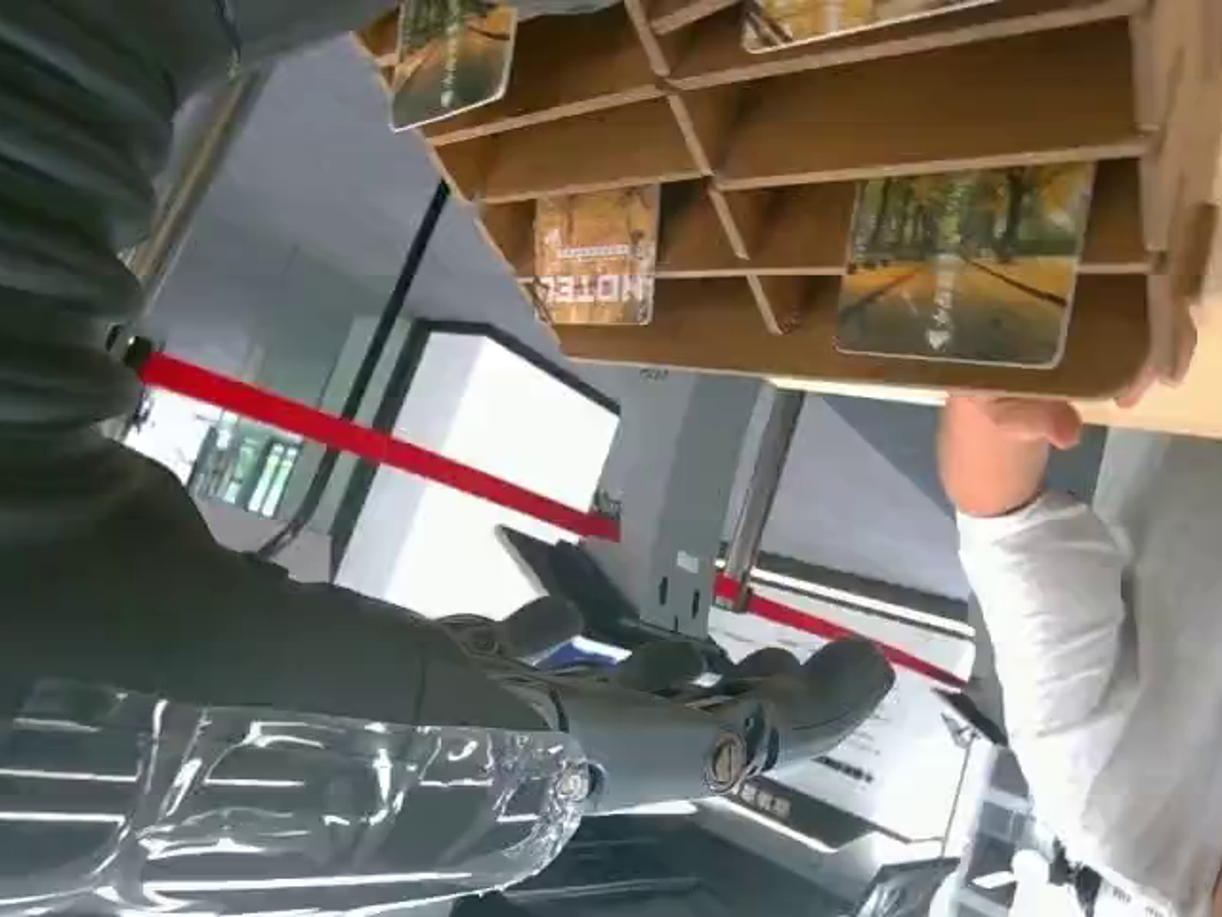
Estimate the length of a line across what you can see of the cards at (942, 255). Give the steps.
Real size ≈ 5.1 cm
Edges: (849, 247), (1078, 269)
Apparent size = √((1078 - 849)² + (269 - 247)²) = 230 px
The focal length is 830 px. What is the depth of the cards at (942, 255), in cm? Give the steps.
Depth = focal length × real size / apparent size = 830 × 5.1 / 230 = 18.4 cm
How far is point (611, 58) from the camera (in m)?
0.198
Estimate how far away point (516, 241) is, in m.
0.265
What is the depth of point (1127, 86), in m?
0.150
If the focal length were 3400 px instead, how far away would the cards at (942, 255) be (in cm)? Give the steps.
Depth = focal length × real size / apparent size = 3400 × 5.1 / 230 = 75.4 cm
